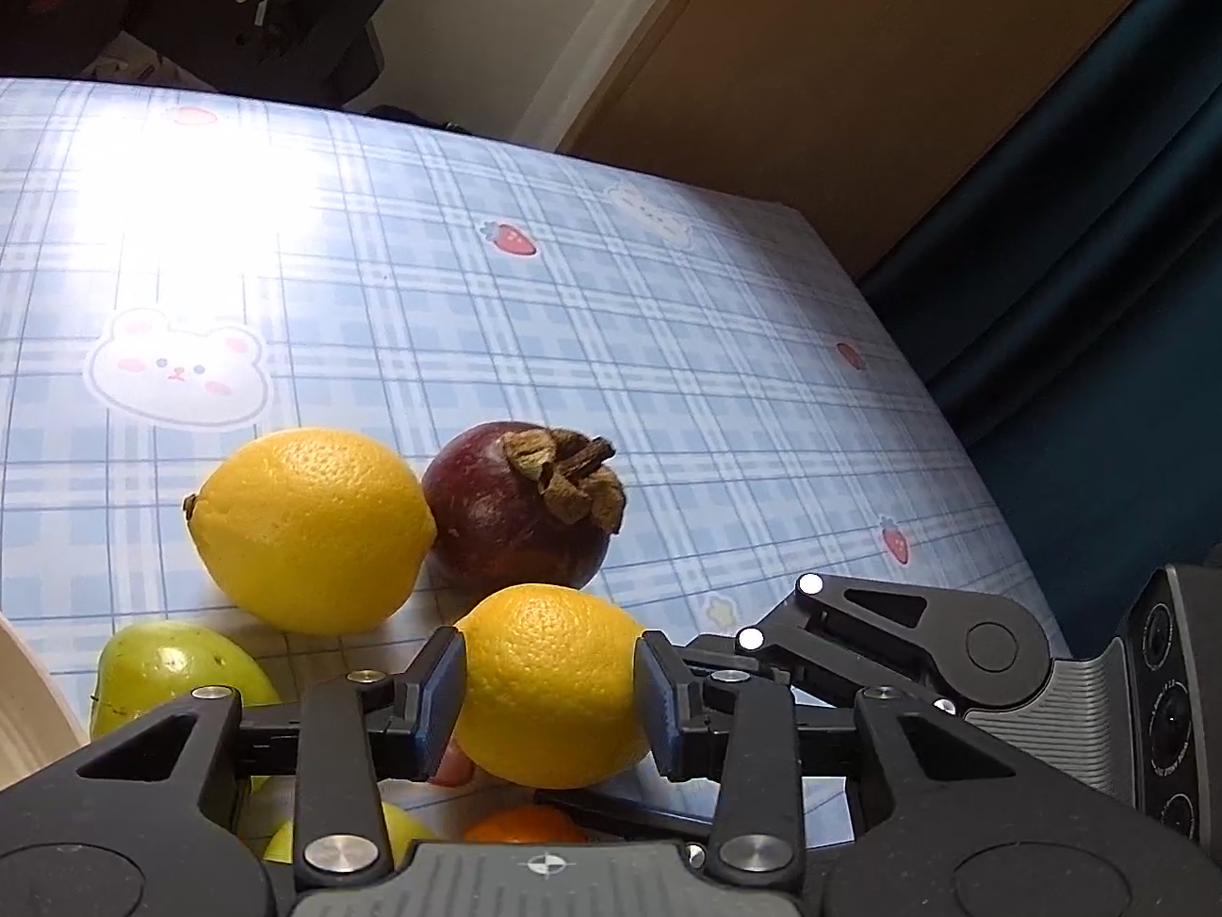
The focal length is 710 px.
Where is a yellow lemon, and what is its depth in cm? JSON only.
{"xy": [552, 679], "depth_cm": 14.7}
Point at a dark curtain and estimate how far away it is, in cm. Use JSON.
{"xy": [1129, 265], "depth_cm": 42.8}
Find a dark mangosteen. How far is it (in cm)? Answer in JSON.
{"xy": [516, 505], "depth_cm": 19.4}
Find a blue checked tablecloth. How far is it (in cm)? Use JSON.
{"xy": [373, 293], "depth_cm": 27.6}
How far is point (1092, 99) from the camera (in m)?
0.418
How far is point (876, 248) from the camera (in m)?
0.618
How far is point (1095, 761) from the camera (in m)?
0.131
